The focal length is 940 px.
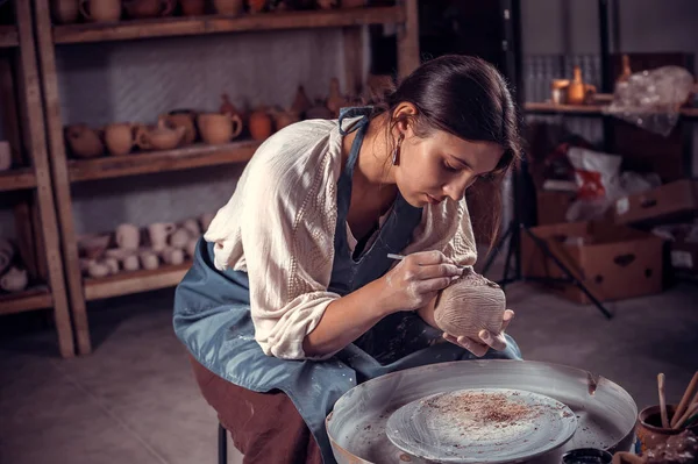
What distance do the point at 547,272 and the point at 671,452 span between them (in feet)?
9.74

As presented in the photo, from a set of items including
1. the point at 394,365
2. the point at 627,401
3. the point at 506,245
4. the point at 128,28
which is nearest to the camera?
the point at 627,401

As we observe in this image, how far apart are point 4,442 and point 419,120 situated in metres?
1.97

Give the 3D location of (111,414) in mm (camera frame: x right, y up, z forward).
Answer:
(-800, -614, 3145)

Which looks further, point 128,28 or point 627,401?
point 128,28

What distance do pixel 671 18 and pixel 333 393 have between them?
3684 mm

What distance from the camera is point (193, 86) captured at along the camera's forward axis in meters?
4.43

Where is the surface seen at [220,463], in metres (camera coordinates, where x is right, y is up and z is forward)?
(-0.30, -0.53, 2.16)

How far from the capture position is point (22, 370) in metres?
3.61

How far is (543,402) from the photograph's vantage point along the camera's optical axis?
1.50 m

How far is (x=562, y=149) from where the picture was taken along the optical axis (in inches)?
192

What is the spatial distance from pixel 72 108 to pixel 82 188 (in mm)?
365

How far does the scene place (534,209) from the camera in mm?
4949

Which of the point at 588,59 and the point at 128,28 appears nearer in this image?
the point at 128,28

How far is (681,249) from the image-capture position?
4191 mm

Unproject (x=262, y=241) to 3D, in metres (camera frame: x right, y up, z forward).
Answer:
(-0.16, -0.02, 1.71)

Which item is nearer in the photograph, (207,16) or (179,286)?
(179,286)

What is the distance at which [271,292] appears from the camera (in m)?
1.71

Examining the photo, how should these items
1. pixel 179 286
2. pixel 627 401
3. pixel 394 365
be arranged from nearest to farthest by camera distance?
1. pixel 627 401
2. pixel 394 365
3. pixel 179 286

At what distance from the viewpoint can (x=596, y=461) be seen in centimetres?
126

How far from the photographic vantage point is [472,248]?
205cm

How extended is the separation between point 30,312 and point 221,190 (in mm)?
1066

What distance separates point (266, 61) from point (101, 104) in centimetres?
84
